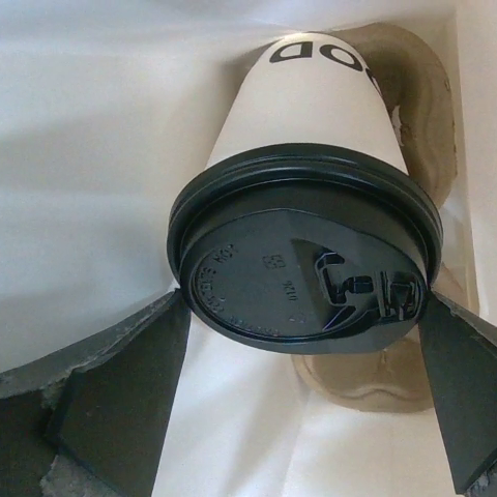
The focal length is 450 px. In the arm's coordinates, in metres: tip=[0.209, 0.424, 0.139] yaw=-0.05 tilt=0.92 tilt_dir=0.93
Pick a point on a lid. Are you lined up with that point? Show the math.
Lid: pixel (304, 247)
Going straight down, the gripper lands at: (302, 300)
Error right in the picture: about -0.012 m
Error up in the picture: about 0.021 m
Picture right, in the arm's axes = (cos(yaw), sin(yaw)) = (cos(-0.05), sin(-0.05)) = (0.999, -0.050)
Picture up, in the arm's axes = (-sin(yaw), cos(yaw)) = (0.050, 0.999)
Move = error right * picture right + error up * picture up = -0.012 * (0.999, -0.050) + 0.021 * (0.050, 0.999) = (-0.011, 0.022) m
Goal = tip + move = (0.209, 0.424) + (-0.011, 0.022) = (0.198, 0.446) m
Length of the move = sqrt((-0.011)^2 + 0.022^2) = 0.025 m
Lined up (within 0.02 m)? 0.025 >= 0.02, so no
